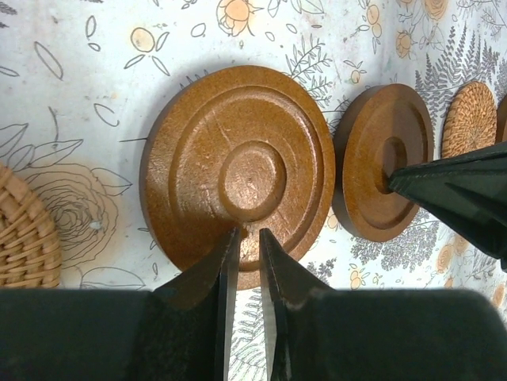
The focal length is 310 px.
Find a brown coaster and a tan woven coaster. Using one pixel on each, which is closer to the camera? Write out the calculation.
Brown coaster: at (238, 154), depth ≈ 14.7 cm
Tan woven coaster: at (470, 122), depth ≈ 28.3 cm
Comparison: 14.7 < 28.3
Closer: brown coaster
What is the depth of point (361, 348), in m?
0.030
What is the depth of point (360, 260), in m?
0.228
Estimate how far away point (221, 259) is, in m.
0.101
